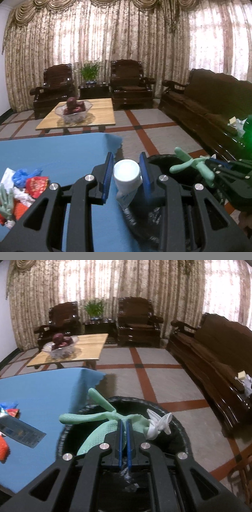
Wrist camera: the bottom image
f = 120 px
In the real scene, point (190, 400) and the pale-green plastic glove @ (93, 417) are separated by 121.0 centimetres, point to point.
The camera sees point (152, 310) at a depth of 227.7 centimetres.
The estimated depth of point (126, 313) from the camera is 222.6 centimetres.
